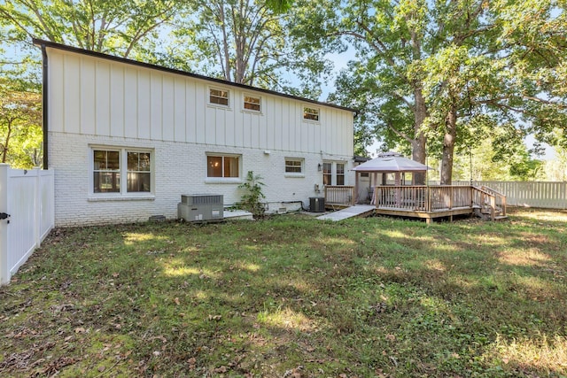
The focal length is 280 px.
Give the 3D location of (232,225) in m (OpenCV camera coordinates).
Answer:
(-1.64, 1.17, 9.03)

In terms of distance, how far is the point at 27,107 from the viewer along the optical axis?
45.1 feet

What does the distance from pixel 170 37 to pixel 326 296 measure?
862 inches

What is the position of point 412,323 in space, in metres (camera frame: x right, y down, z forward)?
(1.40, 1.46, 3.04)

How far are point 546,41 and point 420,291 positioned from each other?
1101cm

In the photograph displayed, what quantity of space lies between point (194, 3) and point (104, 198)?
14.5 meters

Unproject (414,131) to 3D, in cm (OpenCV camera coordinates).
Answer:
(792, -349, 1698)

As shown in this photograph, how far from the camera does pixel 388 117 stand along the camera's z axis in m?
17.5

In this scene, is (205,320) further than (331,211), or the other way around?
(331,211)

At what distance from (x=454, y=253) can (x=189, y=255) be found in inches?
212

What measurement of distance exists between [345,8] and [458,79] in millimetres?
8131

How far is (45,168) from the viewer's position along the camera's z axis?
25.7 feet

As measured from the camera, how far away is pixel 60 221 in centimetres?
805

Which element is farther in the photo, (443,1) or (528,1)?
(443,1)

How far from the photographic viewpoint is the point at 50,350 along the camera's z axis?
8.19ft

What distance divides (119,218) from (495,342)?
9.56 m

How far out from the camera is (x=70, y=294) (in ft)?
12.0

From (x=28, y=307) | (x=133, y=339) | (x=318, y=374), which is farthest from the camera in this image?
(x=28, y=307)

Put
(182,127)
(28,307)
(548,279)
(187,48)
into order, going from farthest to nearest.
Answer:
(187,48) > (182,127) > (548,279) > (28,307)

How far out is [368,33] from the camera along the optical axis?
15.3 m

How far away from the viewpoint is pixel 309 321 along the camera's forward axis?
305 cm

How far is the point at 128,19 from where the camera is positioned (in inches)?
670

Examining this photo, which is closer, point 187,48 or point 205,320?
point 205,320
